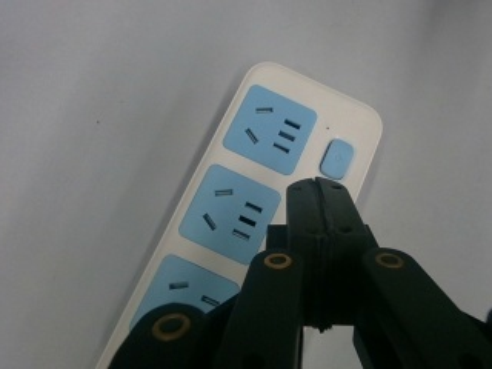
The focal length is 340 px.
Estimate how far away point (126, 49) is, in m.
0.18
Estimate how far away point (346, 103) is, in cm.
15.8
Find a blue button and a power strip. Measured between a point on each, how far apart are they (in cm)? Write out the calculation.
Blue button: pixel (339, 157), depth ≈ 15.2 cm
Power strip: pixel (297, 134), depth ≈ 15.3 cm
Gap in the image plane ≈ 2.2 cm
Depth gap = 15.3 - 15.2 = 0.1 cm
Total distance = √(gap in the image plane² + depth gap²) = √(2.2² + 0.1²) = 2.2 cm
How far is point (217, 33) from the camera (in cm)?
19.0
